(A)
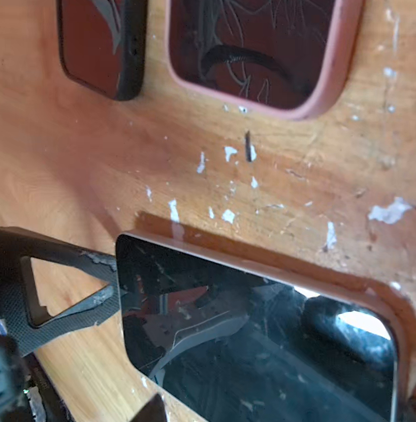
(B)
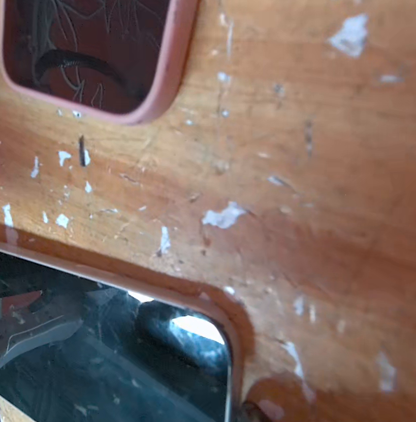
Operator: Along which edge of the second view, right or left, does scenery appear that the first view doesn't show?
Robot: Right
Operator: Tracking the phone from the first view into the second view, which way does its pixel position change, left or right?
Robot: Left
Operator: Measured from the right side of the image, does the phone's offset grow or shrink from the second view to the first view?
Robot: Shrink
